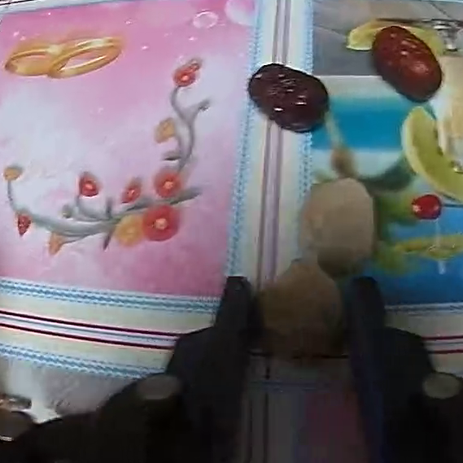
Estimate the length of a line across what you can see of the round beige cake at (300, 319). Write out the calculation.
Physical size: about 2.5 cm
Opposite edges: (299, 258), (302, 356)
Apparent size = sqrt((302 - 299)^2 + (356 - 258)^2) = 98 px
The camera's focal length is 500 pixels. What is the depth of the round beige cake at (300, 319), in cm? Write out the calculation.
Distance = focal length * physical size / apparent size = 500 * 2.5 / 98 = 12.8 cm
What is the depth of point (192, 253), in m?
0.137
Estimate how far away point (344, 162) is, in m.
0.154
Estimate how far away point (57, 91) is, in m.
0.173
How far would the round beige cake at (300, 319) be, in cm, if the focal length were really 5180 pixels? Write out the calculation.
Distance = focal length * physical size / apparent size = 5180 * 2.5 / 98 = 132.1 cm
